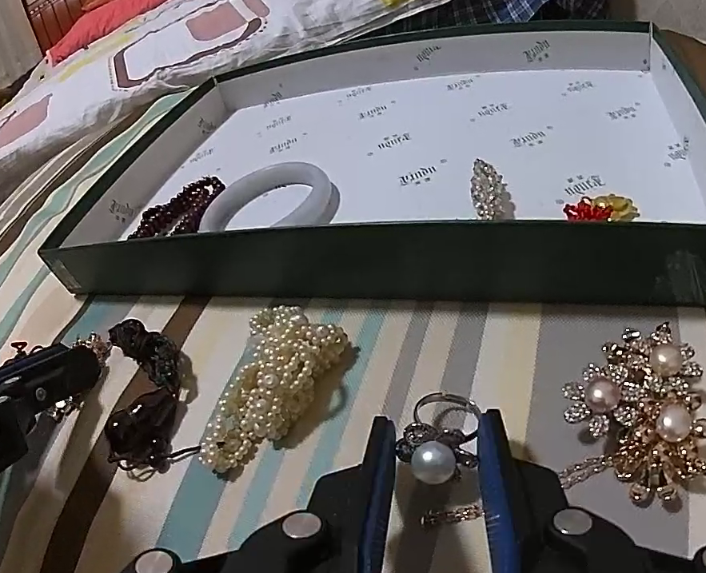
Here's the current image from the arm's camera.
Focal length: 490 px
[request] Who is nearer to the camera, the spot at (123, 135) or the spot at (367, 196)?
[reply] the spot at (367, 196)
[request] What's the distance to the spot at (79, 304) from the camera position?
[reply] 24 cm
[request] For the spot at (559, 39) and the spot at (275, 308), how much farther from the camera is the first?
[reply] 8 cm
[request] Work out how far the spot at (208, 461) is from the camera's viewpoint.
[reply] 14 cm
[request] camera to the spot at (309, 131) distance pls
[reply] 30 cm
